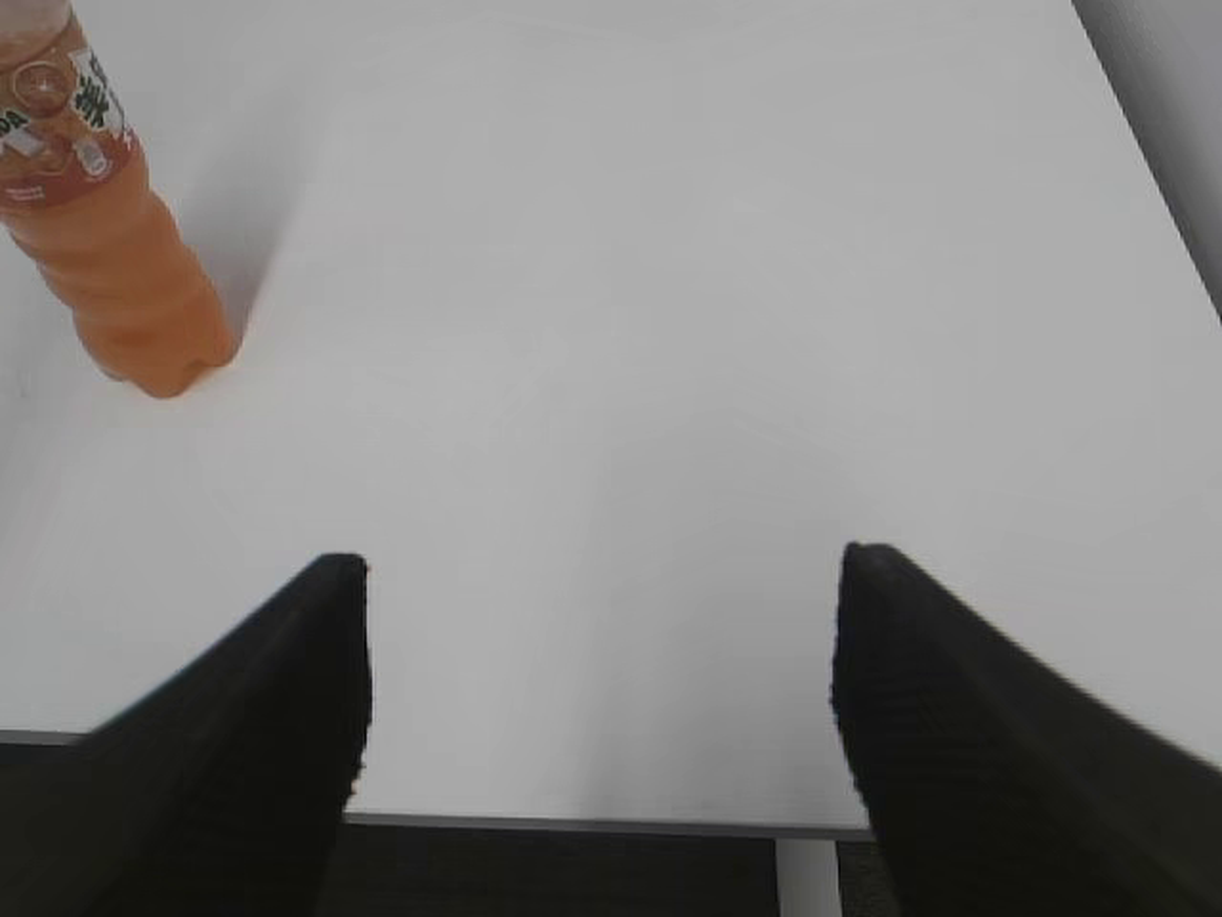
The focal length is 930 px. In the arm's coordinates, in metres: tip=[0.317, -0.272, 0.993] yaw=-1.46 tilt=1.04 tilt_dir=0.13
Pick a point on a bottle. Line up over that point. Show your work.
Bottle: at (115, 247)
Where the gripper would land: (614, 905)
Offset right in the image ≈ -0.191 m
Offset up in the image ≈ 0.225 m
Image right, in the arm's axes = (cos(yaw), sin(yaw)) = (cos(-1.46), sin(-1.46)) = (0.111, -0.994)
Image up, in the arm's axes = (-sin(yaw), cos(yaw)) = (0.994, 0.111)
Move = offset right × image right + offset up × image up = -0.191 × (0.111, -0.994) + 0.225 × (0.994, 0.111) = (0.202, 0.215) m
Goal = tip + move = (0.317, -0.272) + (0.202, 0.215) = (0.519, -0.057) m
Length of the move = √(0.202² + 0.215²) = 0.295 m
Lined up before moving (within 0.02 m)? 0.295 ≥ 0.02, so no
